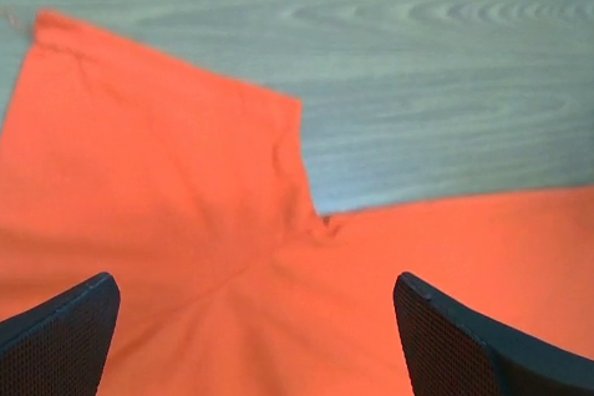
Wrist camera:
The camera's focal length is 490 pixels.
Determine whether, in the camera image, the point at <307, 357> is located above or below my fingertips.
The point at <307, 357> appears below the fingertips in the camera image.
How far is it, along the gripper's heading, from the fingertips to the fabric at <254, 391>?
The approach depth from the fingertips to the fabric at <254, 391> is about 2.4 cm.
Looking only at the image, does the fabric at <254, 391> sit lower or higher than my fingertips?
The fabric at <254, 391> is lower in the image.
